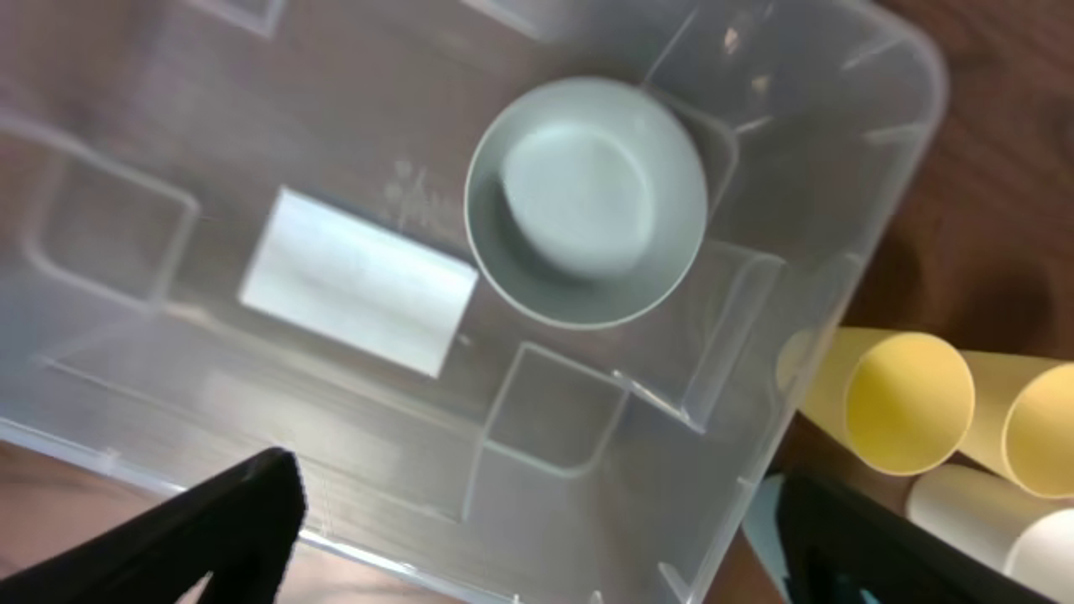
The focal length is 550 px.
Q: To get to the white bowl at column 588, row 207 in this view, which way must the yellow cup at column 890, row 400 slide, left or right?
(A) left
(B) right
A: A
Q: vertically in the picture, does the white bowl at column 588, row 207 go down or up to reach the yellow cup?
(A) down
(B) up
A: A
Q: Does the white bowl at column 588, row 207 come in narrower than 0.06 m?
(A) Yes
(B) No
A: B
